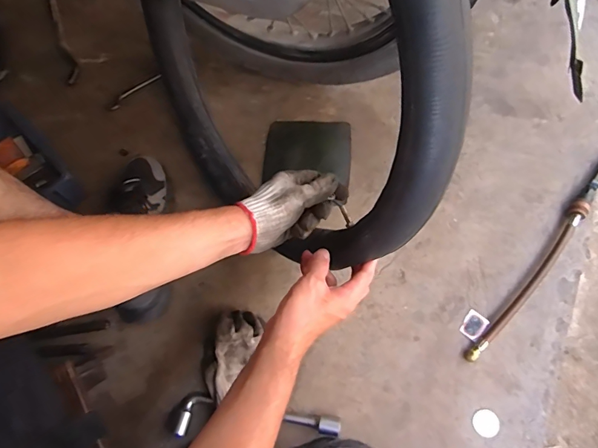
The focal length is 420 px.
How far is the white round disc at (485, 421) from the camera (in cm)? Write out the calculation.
Endpoints: (486, 408), (486, 438)
Actual span ≈ 4.3 cm
Span in the image = 438 − 408 = 30 px
Depth = focal length × actual span / span in the image = 420 × 4.3 / 30 = 60.2 cm
